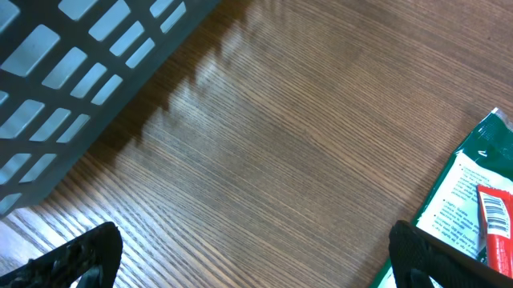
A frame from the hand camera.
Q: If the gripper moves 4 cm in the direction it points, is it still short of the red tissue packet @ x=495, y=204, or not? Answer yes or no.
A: Yes
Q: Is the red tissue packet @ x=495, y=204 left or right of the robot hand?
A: Right
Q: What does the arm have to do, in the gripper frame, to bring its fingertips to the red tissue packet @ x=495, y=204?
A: Right: 18.2 cm; down: 5.5 cm; forward: 8.6 cm
